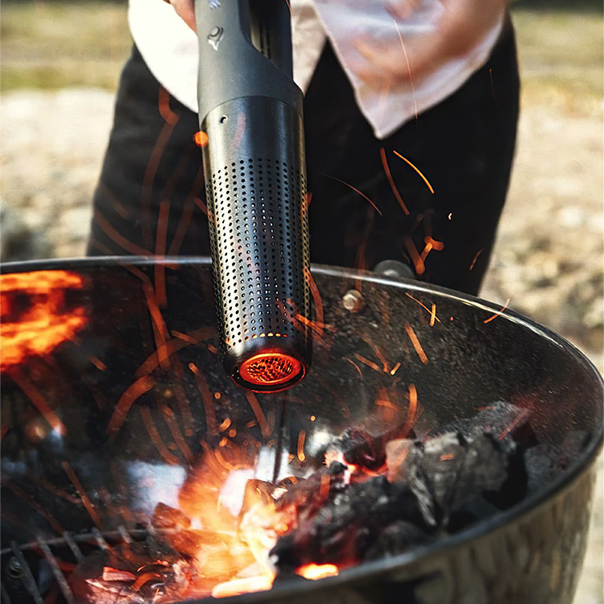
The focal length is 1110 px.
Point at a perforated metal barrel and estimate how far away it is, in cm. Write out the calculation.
Location: (259, 239)
Edges: (252, 97), (269, 389)
Size in pixels = √((269 − 252)² + (389 − 97)²) = 292 px
Real size ≈ 17.2 cm
Distance from the camera = focal length × real size ÷ size in pixels = 1110 × 17.2 ÷ 292 = 65.4 cm
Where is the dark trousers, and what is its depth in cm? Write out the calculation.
Location: (337, 163)
Edges: (101, 179), (507, 172)
Size in pixels = √((507 − 101)² + (179 − 172)²) = 406 px
Real size ≈ 35.3 cm
Distance from the camera = focal length × real size ÷ size in pixels = 1110 × 35.3 ÷ 406 = 96.5 cm
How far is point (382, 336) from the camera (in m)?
0.820
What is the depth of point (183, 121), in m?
0.966
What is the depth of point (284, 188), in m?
0.661
